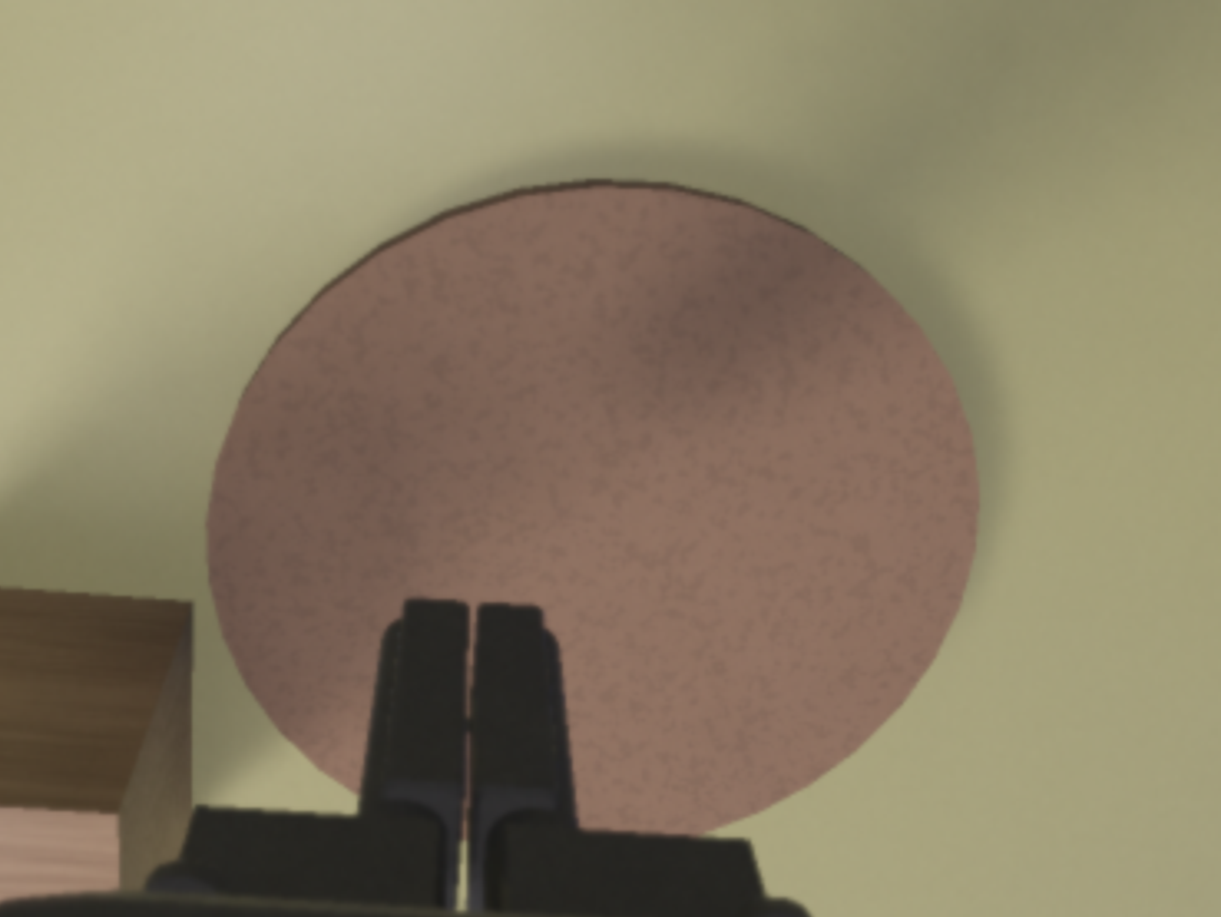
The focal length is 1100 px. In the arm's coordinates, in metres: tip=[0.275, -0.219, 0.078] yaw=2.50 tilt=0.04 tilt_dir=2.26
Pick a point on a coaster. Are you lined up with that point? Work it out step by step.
Coaster: at (610, 488)
Going straight down, the gripper lands at: (464, 539)
Gap right in the image ≈ 0.018 m
Gap up in the image ≈ 0.008 m
Image right, in the arm's axes = (cos(yaw), sin(yaw)) = (cos(2.50), sin(2.50)) = (-0.801, 0.598)
Image up, in the arm's axes = (-sin(yaw), cos(yaw)) = (-0.598, -0.801)
Move = gap right × image right + gap up × image up = 0.018 × (-0.801, 0.598) + 0.008 × (-0.598, -0.801) = (-0.019, 0.004) m
Goal = tip + move = (0.275, -0.219) + (-0.019, 0.004) = (0.256, -0.215) m
Distance to move = √((-0.019)² + 0.004²) = 0.019 m
Lined up (within 0.02 m)? 0.019 < 0.02, so yes
